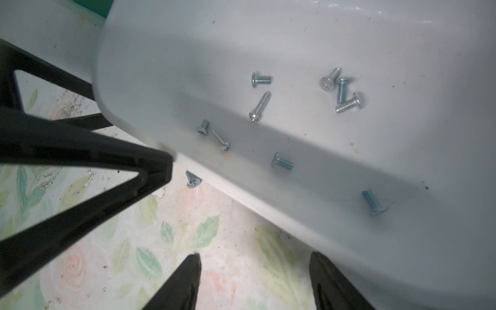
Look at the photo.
Prompt: Say whether the arm needs to shift left or right to align with the small screw at (226, 145).
Response: left

Prompt: Along the direction of approach, how far does the small screw at (226, 145) lie ahead of the tips, in millimetres? A rough figure will do. Number only.
Response: 71

Prompt: Say whether I should move up or down, in my camera's view, to point at the small screw at (226, 145).
Response: up

